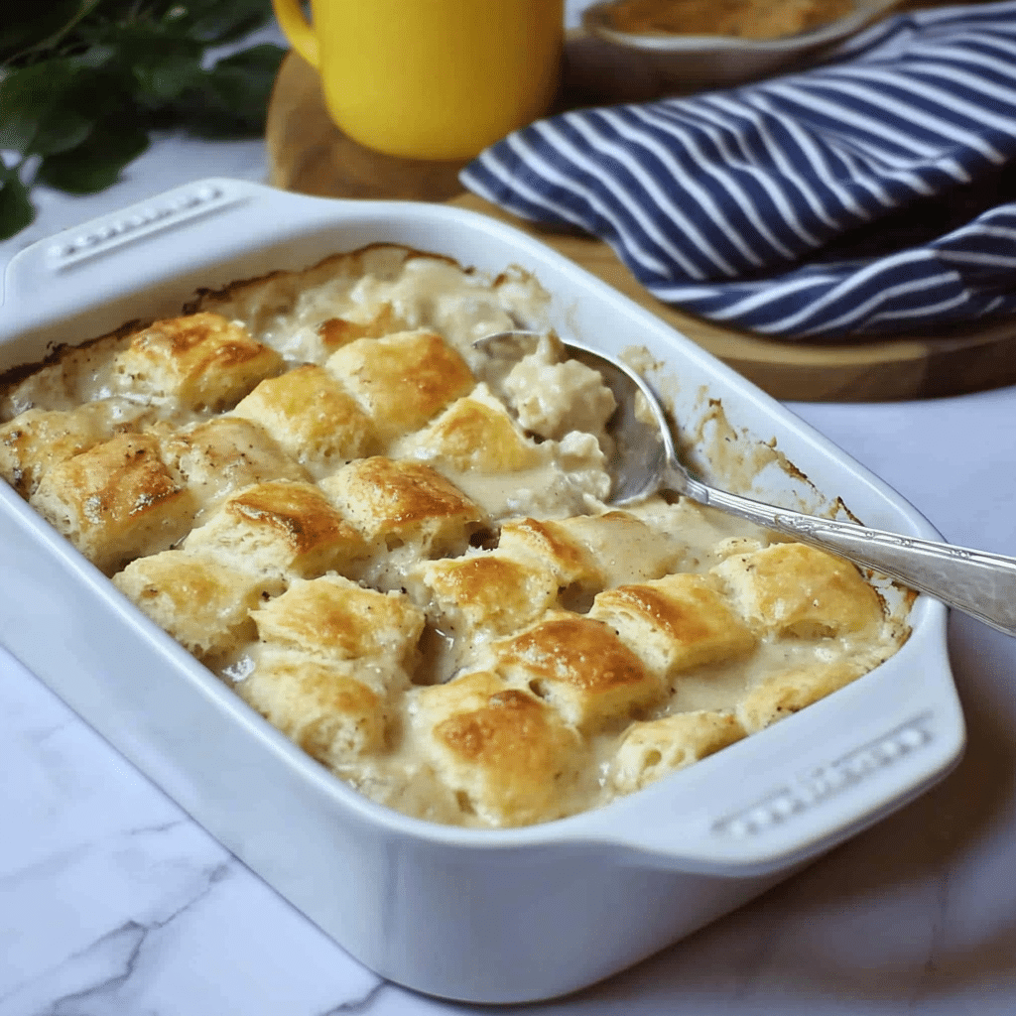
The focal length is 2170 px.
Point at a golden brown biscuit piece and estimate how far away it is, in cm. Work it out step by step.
Location: (281, 533)
Edge pixels: (195, 528), (362, 537)
Size in the image = sqrt((362 - 195)^2 + (537 - 528)^2) = 167 px
Real size: about 4.9 cm
Depth = focal length * real size / size in the image = 2170 * 4.9 / 167 = 63.7 cm
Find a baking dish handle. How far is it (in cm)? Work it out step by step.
Location: (804, 774)
Edge pixels: (633, 859), (956, 698)
Size in the image = sqrt((956 - 633)^2 + (859 - 698)^2) = 361 px
Real size: about 9.0 cm
Depth = focal length * real size / size in the image = 2170 * 9.0 / 361 = 54.1 cm
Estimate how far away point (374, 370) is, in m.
0.717
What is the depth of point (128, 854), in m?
0.615
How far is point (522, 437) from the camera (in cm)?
71.0
